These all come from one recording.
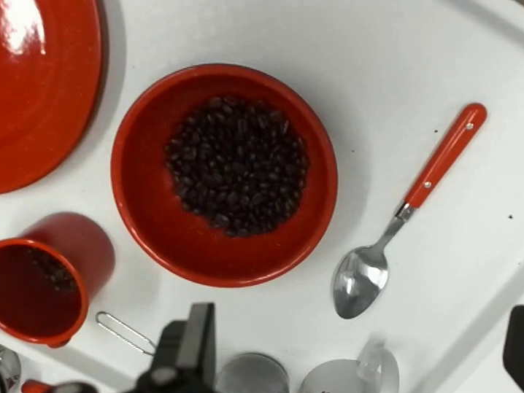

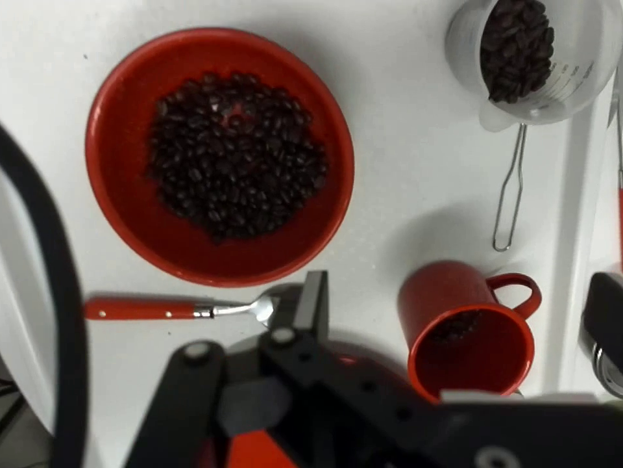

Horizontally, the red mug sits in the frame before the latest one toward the left.
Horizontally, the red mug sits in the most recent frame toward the right.
